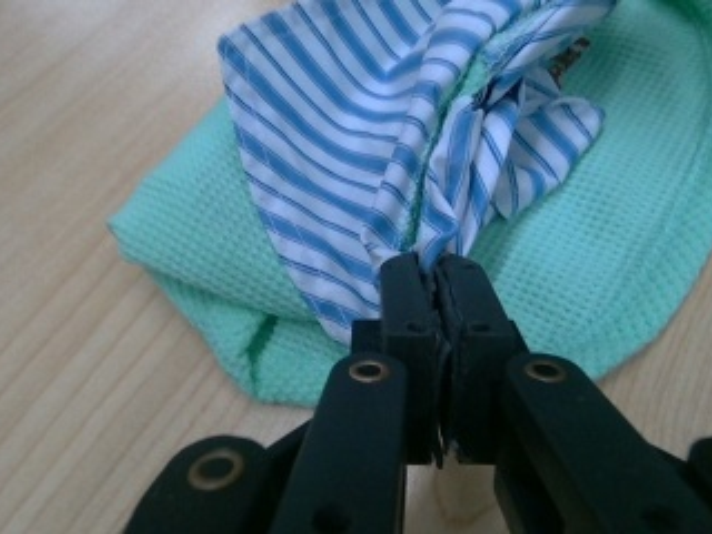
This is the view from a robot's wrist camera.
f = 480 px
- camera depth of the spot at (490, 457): 78 mm
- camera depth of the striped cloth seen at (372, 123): 131 mm
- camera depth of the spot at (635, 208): 131 mm
